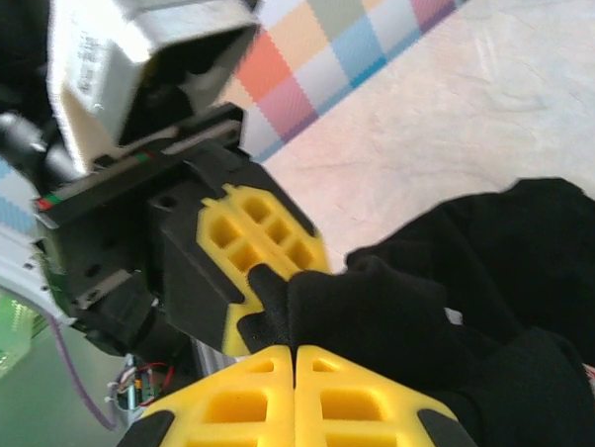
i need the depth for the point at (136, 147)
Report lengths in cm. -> 14.9
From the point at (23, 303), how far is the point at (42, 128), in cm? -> 31.8
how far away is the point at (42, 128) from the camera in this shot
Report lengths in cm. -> 16.5
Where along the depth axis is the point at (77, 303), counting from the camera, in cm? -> 14.5
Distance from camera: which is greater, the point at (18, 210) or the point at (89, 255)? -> point at (18, 210)
